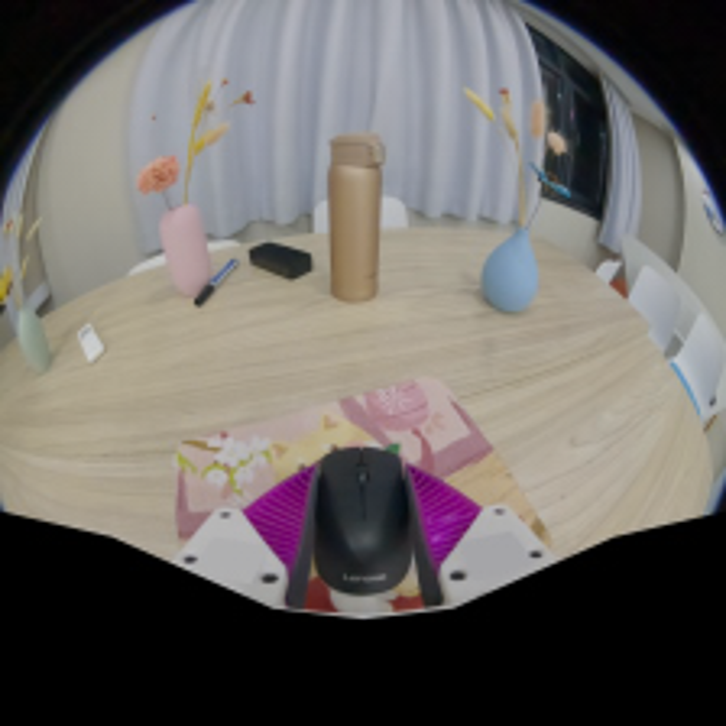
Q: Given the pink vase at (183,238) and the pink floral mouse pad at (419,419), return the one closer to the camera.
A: The pink floral mouse pad.
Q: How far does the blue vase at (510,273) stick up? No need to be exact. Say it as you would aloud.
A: One hundred eight millimetres.
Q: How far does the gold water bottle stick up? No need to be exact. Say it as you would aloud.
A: Two hundred nine millimetres.
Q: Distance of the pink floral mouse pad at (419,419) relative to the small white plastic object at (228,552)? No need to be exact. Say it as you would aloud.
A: One hundred ninety-one millimetres.
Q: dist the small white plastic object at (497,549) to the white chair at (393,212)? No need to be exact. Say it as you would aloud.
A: One thousand eighty-two millimetres.
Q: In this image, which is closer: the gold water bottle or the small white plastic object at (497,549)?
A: The small white plastic object.
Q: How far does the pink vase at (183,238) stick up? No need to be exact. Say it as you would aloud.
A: One hundred thirty-six millimetres.
